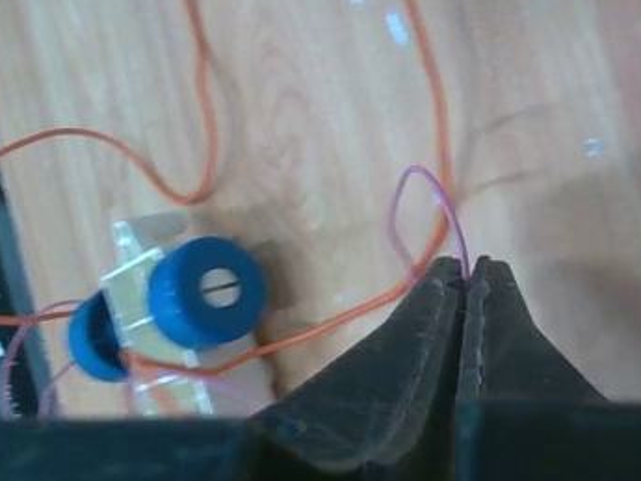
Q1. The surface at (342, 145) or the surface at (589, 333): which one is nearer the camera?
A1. The surface at (589, 333).

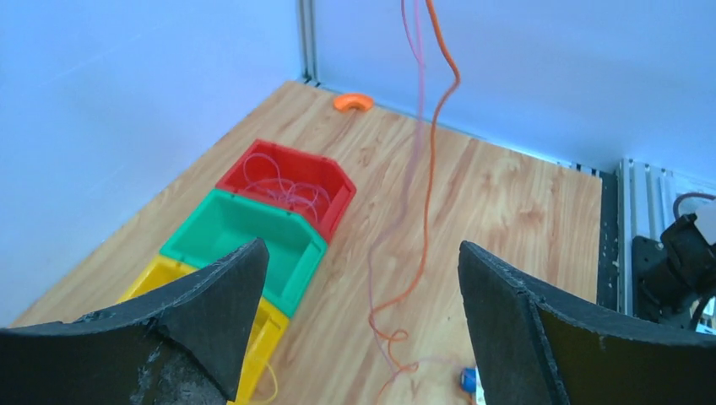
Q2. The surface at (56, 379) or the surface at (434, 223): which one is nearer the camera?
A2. The surface at (56, 379).

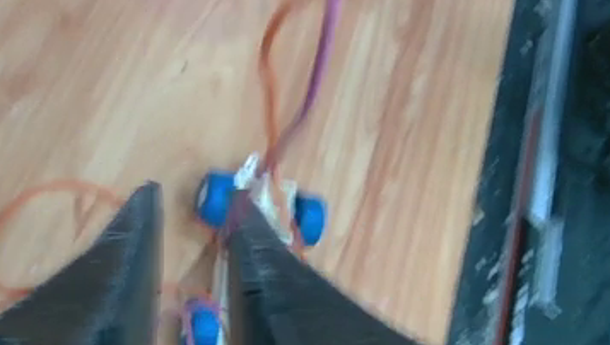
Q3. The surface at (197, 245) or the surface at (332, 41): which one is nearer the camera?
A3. The surface at (197, 245).

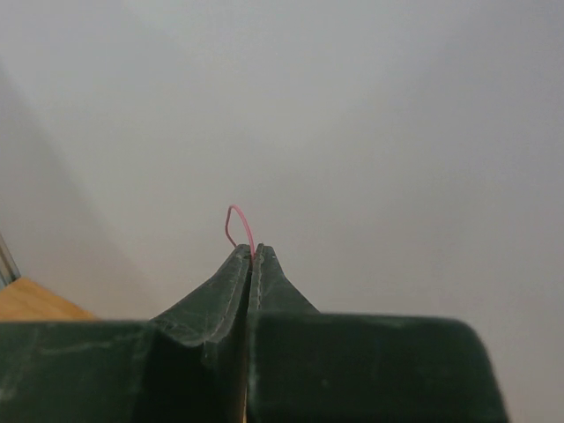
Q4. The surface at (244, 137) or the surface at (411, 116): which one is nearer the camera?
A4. The surface at (411, 116).

